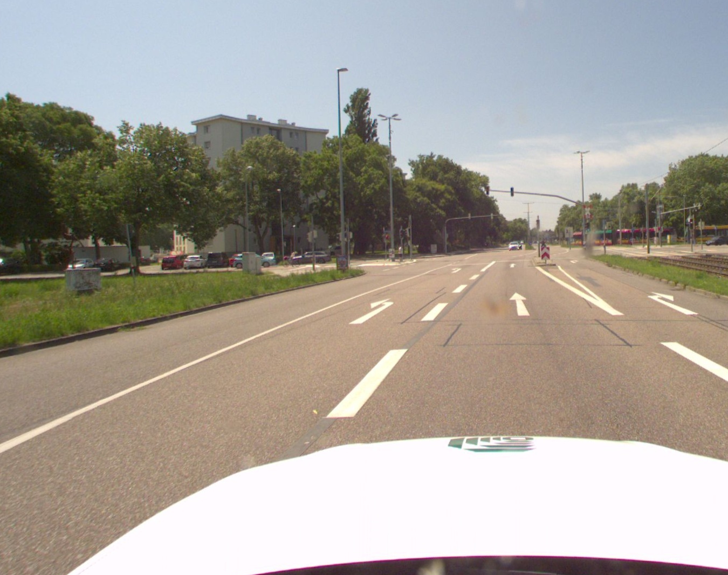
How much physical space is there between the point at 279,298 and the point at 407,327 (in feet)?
31.7

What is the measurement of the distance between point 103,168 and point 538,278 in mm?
34393

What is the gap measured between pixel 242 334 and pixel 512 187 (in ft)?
132

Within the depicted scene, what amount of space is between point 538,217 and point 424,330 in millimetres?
36390

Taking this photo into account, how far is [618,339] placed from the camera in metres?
7.64

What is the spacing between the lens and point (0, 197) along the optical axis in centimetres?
4345

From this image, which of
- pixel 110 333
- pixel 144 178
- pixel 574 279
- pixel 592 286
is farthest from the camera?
pixel 144 178

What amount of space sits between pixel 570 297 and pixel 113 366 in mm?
10288

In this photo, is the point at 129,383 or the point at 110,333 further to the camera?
the point at 110,333

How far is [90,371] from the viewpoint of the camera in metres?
8.65

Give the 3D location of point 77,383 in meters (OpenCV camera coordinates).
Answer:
(-3.43, 1.15, 7.73)

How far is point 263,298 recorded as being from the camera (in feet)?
63.7

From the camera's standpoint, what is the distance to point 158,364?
8639 millimetres

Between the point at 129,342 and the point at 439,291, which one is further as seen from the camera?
the point at 439,291

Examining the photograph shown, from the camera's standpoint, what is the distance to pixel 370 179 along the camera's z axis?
71.5 metres

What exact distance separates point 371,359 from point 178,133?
40758mm

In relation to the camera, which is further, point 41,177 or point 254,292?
point 41,177

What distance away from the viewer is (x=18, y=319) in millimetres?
13642

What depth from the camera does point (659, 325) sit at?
8573 millimetres

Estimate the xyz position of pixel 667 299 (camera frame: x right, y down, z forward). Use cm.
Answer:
(792, 38, 1235)

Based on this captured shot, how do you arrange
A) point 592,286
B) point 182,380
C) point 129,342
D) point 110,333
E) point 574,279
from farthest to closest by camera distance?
point 574,279 → point 592,286 → point 110,333 → point 129,342 → point 182,380

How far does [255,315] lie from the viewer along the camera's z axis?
14.3 metres

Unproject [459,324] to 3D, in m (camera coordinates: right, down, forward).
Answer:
(1.86, 0.69, 9.81)
